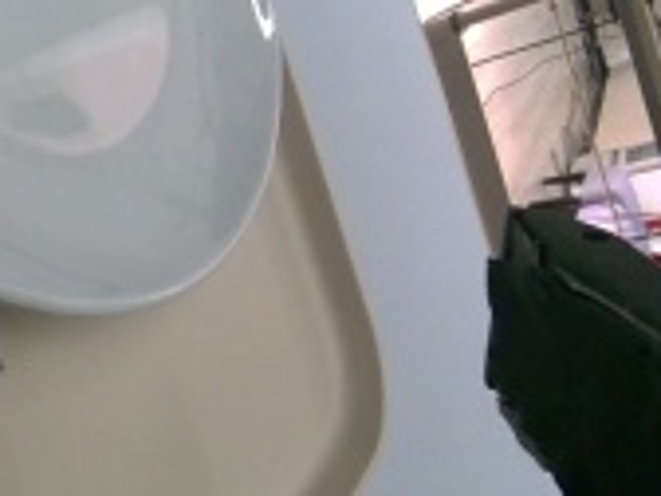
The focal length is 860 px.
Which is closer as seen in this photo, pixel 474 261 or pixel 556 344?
pixel 556 344

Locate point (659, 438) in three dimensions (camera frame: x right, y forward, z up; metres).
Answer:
(0.027, 0.077, -0.016)

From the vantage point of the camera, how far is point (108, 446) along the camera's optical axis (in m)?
0.176

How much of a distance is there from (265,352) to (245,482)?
0.128 ft

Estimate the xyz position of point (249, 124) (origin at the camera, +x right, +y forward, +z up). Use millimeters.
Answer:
(-23, 240, 35)

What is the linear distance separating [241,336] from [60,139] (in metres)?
0.080

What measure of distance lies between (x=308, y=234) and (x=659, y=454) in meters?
0.209

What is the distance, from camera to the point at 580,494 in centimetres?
8.8

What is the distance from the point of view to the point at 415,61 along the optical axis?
46.8cm

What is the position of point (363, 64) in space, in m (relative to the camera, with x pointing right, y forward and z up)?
(0.014, 0.391, 0.082)

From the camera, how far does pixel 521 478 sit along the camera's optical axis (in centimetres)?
48.7

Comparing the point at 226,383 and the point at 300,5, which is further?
the point at 300,5

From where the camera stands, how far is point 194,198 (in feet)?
0.710

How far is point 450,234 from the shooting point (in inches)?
18.26

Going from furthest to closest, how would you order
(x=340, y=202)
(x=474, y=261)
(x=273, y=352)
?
(x=474, y=261) > (x=340, y=202) > (x=273, y=352)

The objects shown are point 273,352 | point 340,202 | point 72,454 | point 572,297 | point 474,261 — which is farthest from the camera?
point 474,261

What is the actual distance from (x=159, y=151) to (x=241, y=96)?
39 millimetres

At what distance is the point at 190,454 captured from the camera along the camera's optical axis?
0.203 metres

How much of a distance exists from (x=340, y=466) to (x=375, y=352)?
4.3 cm

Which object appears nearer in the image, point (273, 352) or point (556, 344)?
point (556, 344)

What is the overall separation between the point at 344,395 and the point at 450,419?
0.424ft

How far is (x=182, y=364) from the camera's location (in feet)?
0.679

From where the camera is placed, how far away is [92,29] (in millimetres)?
200
